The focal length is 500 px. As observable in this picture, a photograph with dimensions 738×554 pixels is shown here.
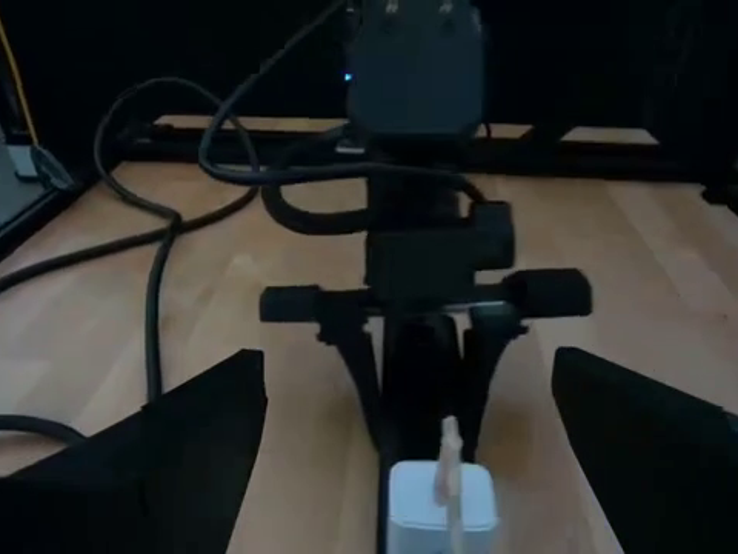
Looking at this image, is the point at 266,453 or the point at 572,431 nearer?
the point at 572,431

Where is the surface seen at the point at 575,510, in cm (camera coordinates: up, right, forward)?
(-13.0, 11.5, 27.6)

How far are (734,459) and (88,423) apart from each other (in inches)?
13.61

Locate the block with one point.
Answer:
(435,508)

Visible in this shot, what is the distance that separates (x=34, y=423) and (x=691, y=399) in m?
0.35

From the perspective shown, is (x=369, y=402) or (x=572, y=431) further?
(x=369, y=402)

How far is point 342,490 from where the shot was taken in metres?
0.28

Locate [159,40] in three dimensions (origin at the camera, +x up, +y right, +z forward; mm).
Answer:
(431, -383, 901)

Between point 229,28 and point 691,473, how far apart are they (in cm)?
94.2

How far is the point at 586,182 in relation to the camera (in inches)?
24.59

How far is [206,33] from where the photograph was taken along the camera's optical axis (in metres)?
0.86

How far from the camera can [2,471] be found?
0.28 metres

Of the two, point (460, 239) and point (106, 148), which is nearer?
point (460, 239)

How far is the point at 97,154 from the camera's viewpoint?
1.923ft

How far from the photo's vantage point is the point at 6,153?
2710 millimetres

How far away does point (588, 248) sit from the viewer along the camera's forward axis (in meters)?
0.49

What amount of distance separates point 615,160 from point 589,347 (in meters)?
0.35

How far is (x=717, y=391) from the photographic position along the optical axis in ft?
1.14
